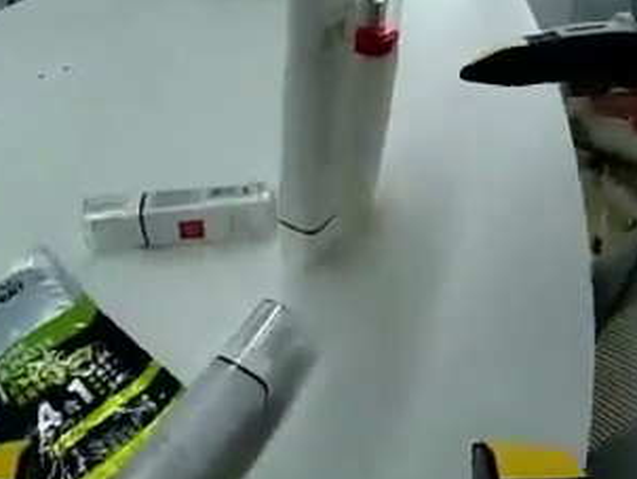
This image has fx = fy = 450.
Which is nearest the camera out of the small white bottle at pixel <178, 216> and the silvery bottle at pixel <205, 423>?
The silvery bottle
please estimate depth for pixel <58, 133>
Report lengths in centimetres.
36.5cm
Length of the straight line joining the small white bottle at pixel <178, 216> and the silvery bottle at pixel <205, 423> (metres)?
0.135m
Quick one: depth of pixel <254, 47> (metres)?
0.532m
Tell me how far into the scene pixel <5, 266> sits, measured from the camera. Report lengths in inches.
9.7in
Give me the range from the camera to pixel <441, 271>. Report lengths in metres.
0.282m
